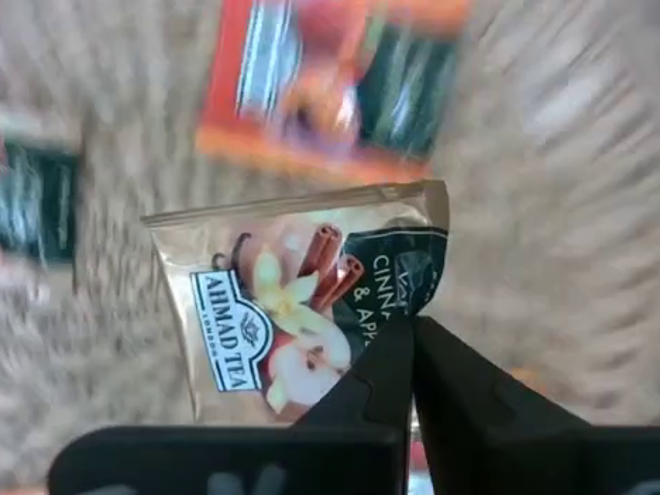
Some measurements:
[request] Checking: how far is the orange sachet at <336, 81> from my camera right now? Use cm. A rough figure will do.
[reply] around 15 cm
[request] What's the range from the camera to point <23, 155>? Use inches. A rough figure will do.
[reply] around 6 in
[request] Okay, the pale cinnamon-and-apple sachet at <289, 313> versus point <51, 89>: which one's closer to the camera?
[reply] the pale cinnamon-and-apple sachet at <289, 313>
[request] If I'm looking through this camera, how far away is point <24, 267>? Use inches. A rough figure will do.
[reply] around 7 in
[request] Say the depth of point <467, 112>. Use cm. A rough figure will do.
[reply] around 15 cm
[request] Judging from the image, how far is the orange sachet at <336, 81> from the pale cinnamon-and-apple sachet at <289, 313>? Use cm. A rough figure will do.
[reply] around 8 cm
